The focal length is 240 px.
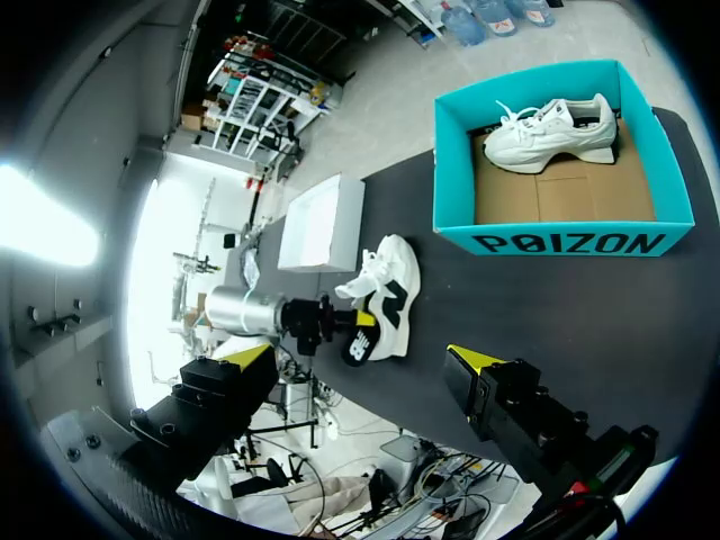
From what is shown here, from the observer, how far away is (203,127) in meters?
3.487

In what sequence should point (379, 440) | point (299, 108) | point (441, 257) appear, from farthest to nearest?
point (299, 108) → point (379, 440) → point (441, 257)

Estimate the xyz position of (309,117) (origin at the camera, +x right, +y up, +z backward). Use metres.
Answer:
(-0.822, 2.326, -3.173)

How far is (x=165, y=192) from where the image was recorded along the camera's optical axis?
3368mm

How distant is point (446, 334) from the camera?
455 mm

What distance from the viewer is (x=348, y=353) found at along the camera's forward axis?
490mm

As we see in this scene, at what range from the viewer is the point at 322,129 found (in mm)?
3047

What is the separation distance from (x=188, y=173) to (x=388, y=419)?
5.331 metres

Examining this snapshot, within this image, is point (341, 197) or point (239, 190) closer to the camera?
point (341, 197)

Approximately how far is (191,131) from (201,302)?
360.7 centimetres

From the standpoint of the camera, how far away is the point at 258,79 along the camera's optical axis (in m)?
2.194

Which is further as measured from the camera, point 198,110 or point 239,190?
point 239,190

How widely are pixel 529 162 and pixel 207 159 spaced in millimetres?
5373

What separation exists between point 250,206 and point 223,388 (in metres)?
5.349

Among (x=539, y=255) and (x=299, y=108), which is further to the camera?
(x=299, y=108)

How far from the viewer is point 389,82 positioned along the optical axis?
80.63 inches

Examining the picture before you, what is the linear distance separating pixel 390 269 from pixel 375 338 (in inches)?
6.02

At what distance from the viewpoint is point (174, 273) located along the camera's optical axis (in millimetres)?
1375

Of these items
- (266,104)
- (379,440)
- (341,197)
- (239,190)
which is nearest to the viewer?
(341,197)

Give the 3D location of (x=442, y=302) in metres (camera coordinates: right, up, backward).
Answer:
(0.168, -0.076, -0.475)

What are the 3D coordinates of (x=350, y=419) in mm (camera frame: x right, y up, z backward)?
(-97, -1264, -1669)

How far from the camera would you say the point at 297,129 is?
3.568 meters

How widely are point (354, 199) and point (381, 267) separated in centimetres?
28.6
